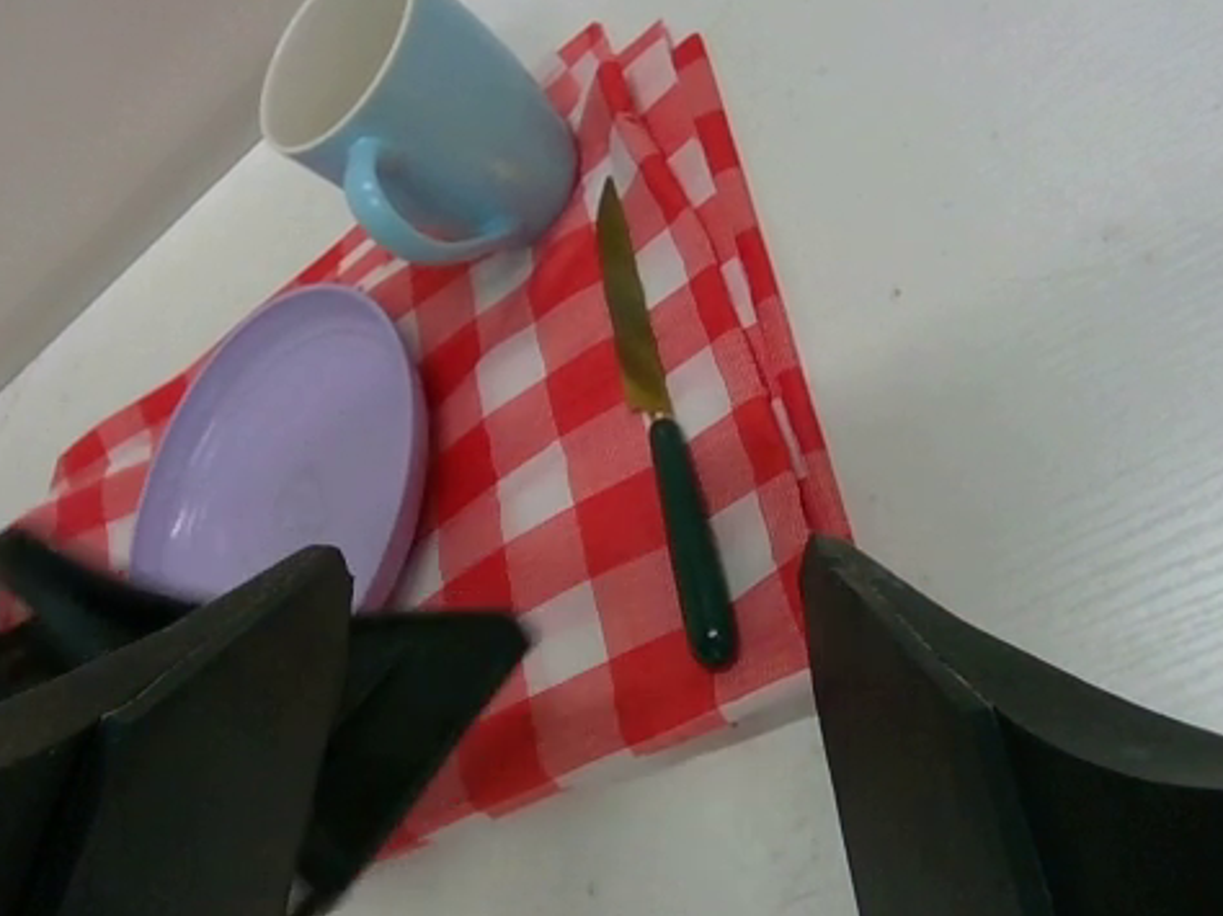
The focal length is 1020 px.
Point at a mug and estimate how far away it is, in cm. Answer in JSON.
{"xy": [393, 91], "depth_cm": 33.0}
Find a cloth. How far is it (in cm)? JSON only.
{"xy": [543, 530], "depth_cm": 34.6}
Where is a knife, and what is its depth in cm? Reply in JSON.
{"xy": [697, 574], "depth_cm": 29.3}
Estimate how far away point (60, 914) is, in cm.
7.1
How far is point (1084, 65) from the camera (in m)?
0.294
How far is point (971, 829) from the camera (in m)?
0.079
